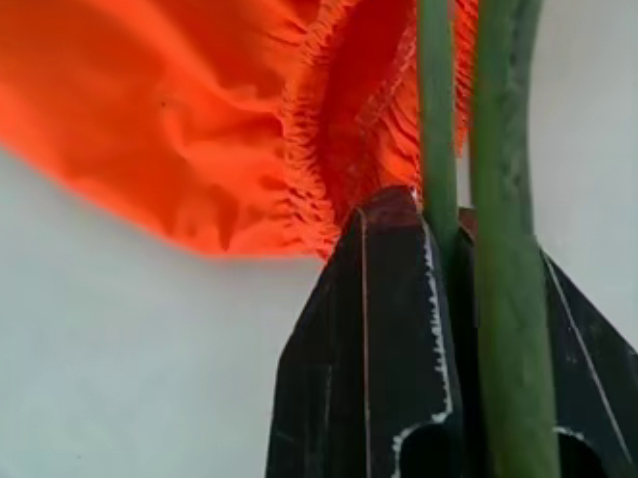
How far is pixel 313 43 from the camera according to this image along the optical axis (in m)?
0.164

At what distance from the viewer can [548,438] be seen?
61 millimetres

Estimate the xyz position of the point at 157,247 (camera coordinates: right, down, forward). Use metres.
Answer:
(-0.041, 0.002, 0.199)

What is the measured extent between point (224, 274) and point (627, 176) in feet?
0.381

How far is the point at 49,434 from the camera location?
194mm

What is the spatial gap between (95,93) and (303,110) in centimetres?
5.7

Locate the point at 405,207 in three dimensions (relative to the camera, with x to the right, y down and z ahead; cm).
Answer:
(0.9, -0.3, 7.7)

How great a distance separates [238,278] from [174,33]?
0.063m

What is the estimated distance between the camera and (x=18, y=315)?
0.195 metres

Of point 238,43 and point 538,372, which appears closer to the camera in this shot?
point 538,372

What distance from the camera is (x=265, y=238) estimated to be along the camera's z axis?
170 mm

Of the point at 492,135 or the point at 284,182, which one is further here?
the point at 284,182

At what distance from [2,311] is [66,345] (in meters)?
0.018

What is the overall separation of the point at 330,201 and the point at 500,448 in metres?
0.106

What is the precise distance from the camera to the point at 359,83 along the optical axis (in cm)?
16.4

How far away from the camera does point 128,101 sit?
0.617 ft

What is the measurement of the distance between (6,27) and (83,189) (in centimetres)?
4.4

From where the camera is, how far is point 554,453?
61 millimetres

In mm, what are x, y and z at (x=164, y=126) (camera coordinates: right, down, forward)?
(-37, -28, 186)

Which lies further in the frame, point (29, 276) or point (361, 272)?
point (29, 276)

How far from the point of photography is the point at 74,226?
0.652ft
